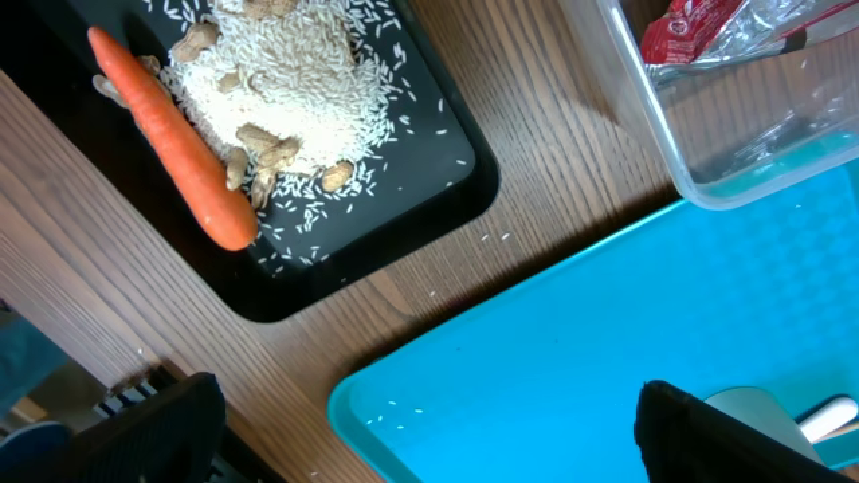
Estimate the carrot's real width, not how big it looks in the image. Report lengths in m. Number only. 0.02
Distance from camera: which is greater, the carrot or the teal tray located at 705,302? teal tray
